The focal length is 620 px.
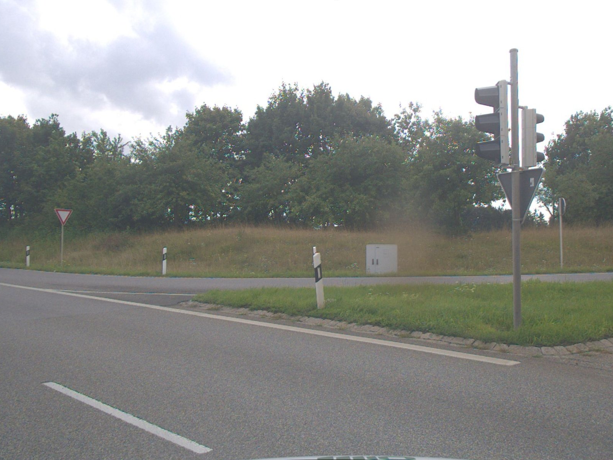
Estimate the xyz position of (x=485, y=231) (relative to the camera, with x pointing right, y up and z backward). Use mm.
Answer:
(9813, -72, -33525)

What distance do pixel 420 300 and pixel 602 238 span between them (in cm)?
2166

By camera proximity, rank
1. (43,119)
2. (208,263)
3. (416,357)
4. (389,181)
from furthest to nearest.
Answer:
(43,119), (389,181), (208,263), (416,357)

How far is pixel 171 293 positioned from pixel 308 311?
20.7ft

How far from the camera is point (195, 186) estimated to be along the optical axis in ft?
136

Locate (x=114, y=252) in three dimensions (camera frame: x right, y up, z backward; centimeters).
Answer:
(-1066, -120, -3494)

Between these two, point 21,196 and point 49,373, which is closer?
point 49,373

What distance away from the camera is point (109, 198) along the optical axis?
4150 cm

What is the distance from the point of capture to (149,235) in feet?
130

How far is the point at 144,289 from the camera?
17.2 metres

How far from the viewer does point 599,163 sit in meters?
41.8

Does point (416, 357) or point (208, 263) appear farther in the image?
point (208, 263)

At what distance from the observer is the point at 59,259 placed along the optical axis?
37.0 m

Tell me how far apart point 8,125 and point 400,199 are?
31.9 metres

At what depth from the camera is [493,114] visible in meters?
8.43

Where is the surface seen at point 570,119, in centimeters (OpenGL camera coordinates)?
(2249, 901, -5179)

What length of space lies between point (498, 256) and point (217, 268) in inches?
497

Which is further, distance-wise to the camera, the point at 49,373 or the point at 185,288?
the point at 185,288

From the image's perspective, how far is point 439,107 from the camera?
3189 cm

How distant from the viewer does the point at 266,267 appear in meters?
27.9

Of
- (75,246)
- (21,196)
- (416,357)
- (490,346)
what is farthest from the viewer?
(21,196)

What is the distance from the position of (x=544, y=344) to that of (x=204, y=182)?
34.9 meters

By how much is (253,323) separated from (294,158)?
40989 mm
